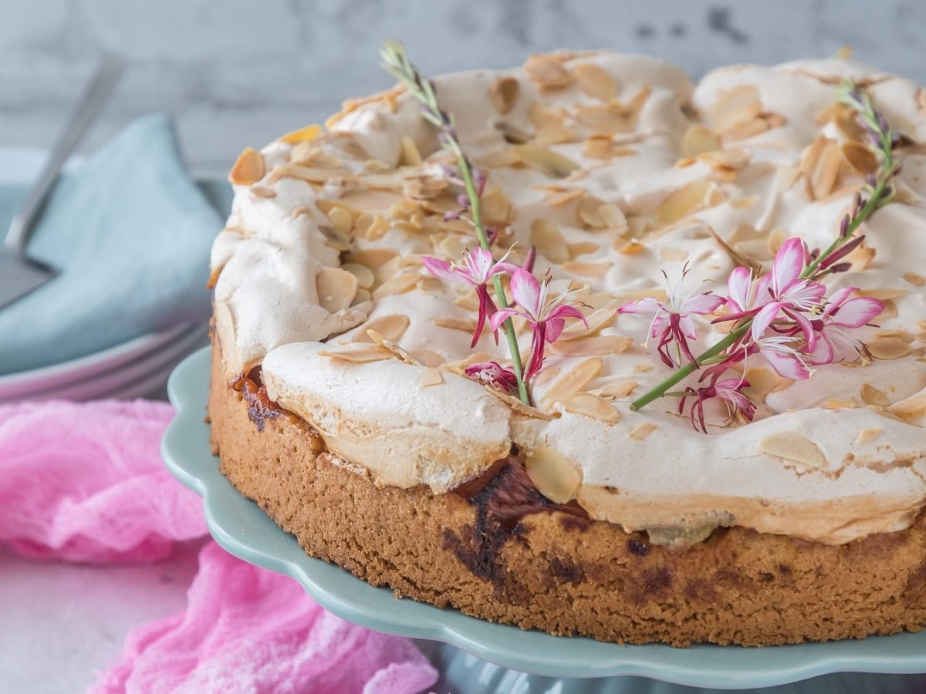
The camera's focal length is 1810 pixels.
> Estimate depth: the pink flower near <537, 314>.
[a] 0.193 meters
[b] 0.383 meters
b
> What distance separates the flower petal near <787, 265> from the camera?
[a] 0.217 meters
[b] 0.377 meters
b
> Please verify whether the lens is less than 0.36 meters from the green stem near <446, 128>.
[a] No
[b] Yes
a
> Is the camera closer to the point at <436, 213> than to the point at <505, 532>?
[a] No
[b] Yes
a
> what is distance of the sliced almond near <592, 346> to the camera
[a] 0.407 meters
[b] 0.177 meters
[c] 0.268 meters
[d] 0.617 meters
a
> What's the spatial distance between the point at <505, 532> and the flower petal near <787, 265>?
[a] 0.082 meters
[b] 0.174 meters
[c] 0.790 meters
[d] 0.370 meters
a
